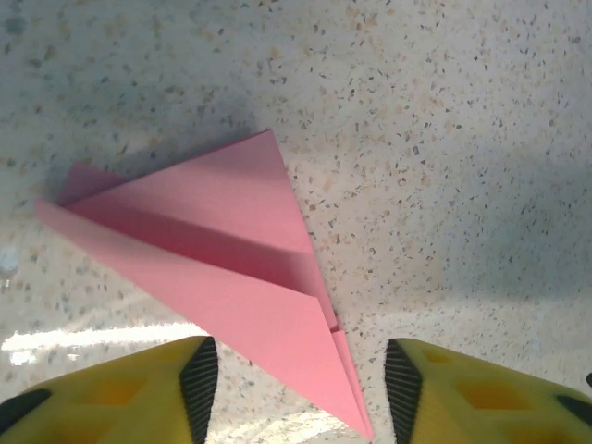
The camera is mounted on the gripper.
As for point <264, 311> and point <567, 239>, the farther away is point <567, 239>.
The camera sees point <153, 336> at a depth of 0.141 metres.
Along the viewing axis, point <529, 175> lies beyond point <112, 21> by 0.103 metres.
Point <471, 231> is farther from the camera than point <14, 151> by 0.096 metres.
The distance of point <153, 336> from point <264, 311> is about 0.046 metres.
